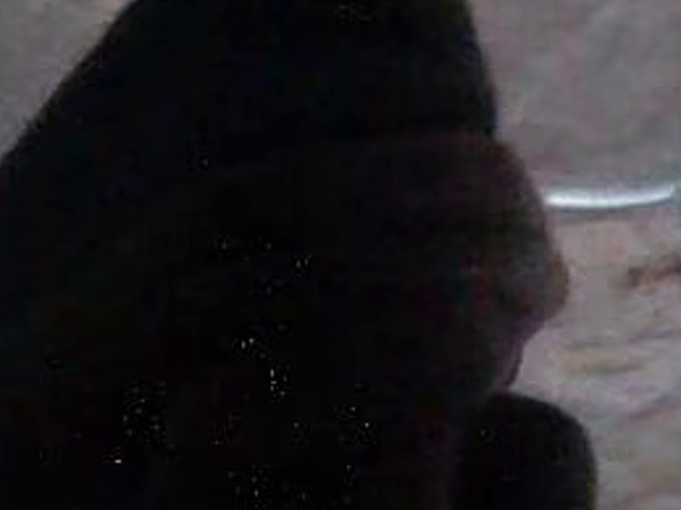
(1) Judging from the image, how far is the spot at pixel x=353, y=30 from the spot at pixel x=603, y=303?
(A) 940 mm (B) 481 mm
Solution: A
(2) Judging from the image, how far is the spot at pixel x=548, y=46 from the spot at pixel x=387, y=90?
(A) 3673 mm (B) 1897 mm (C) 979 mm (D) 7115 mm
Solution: C
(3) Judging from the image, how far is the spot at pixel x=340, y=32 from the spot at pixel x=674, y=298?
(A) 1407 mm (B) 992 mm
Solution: B
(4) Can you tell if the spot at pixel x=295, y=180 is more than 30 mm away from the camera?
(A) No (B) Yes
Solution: B
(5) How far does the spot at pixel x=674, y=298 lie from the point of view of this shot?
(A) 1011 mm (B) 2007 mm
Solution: A
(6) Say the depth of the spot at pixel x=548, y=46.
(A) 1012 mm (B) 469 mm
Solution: A
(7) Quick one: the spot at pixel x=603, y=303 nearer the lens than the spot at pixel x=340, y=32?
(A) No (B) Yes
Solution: A
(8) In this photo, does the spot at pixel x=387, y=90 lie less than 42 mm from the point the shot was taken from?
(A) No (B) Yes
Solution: A
